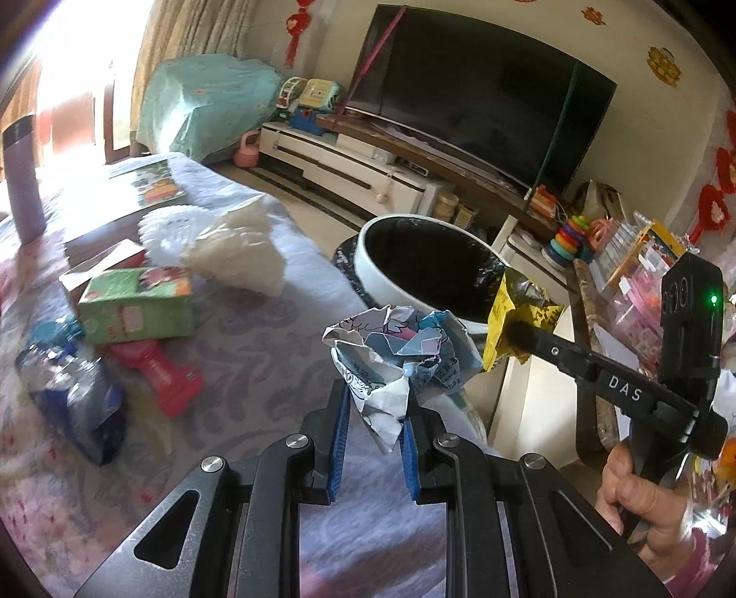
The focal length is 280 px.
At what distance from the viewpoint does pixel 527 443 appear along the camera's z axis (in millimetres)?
569

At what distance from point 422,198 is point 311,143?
696 millimetres

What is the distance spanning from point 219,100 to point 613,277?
6.619ft

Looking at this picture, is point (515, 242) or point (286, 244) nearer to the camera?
point (286, 244)

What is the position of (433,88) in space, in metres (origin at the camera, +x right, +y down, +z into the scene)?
(0.292, -1.115, 1.061)

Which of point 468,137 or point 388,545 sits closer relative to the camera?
point 388,545

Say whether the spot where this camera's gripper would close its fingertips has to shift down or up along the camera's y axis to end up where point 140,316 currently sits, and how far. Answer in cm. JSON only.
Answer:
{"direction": "up", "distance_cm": 3.6}

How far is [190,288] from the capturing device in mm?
177

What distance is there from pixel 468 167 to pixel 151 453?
140.6cm

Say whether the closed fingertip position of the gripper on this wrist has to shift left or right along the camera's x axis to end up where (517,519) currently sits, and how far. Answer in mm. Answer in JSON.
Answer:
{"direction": "right", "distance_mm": 39}

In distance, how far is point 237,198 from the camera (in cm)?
32.6

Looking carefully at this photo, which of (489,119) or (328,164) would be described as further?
(328,164)

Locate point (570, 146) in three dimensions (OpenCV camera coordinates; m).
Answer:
(0.859, -0.749, 0.883)

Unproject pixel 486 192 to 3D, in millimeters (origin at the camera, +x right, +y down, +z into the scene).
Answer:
(468, -516, 1056)

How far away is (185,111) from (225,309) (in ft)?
5.737

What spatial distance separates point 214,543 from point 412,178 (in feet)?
4.280

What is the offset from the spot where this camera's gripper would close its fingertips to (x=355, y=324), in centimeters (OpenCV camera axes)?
(-0.8, -3.2, 0.2)

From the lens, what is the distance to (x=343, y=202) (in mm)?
1402

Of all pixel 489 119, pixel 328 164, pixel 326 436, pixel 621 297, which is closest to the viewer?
pixel 326 436

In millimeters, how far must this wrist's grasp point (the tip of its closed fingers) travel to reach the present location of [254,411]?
89

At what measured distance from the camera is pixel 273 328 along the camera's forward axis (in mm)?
212

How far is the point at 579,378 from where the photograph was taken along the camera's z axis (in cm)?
9.2

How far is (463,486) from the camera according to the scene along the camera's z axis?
0.062 meters

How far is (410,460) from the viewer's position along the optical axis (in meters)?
0.083

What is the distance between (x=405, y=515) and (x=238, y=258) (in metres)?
0.212

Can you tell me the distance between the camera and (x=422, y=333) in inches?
5.21

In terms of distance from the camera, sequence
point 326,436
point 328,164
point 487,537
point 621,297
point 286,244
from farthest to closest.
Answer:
point 328,164 > point 621,297 > point 286,244 > point 326,436 > point 487,537
